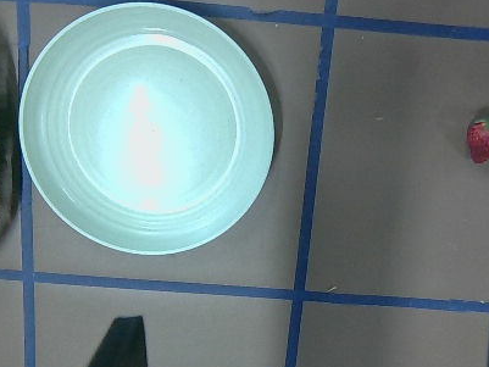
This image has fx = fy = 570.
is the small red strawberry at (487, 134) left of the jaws Nope
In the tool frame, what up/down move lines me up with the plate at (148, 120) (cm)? Shift 3.0 centimetres up.
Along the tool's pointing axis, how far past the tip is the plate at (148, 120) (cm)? 31.0 centimetres.
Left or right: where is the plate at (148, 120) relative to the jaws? Confirmed: left.
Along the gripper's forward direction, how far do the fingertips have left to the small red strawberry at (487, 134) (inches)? Around 12.0 inches to go.
